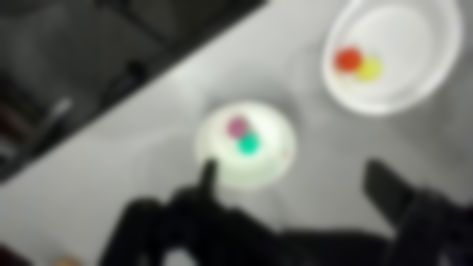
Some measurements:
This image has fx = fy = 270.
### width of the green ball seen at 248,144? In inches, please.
1.6

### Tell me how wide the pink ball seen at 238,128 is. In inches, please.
1.7

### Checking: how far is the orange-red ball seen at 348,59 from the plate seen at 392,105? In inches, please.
5.5

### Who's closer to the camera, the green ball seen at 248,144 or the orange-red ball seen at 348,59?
orange-red ball

